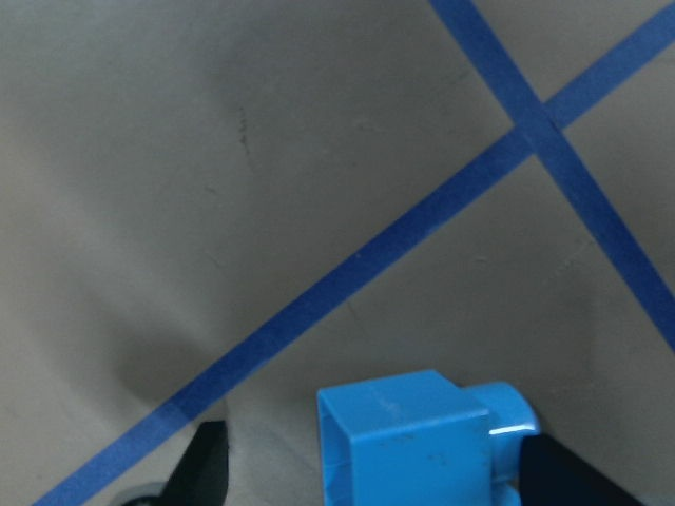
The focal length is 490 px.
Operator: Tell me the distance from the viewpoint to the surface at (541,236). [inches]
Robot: Roughly 5.9 in.
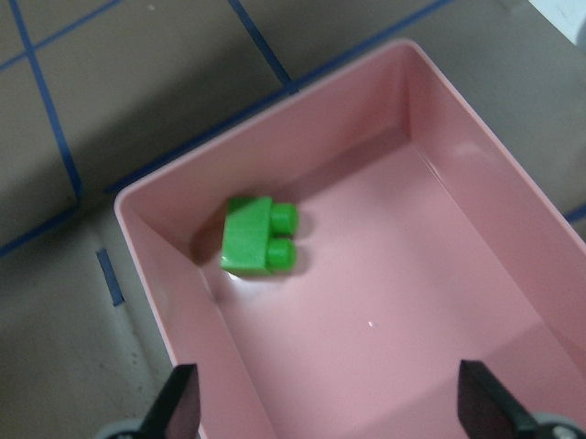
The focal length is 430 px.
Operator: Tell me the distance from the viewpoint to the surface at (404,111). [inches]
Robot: Roughly 14.3 in.
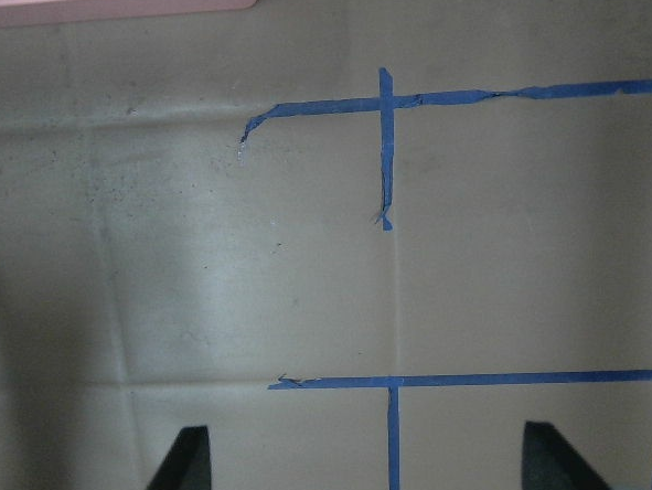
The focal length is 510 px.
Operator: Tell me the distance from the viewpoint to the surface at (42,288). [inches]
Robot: Roughly 18.0 in.
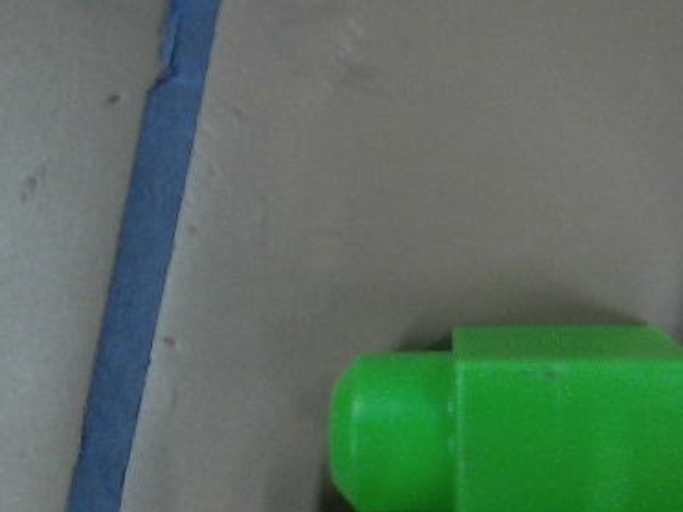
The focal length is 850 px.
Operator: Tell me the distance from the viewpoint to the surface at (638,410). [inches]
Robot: Roughly 4.9 in.
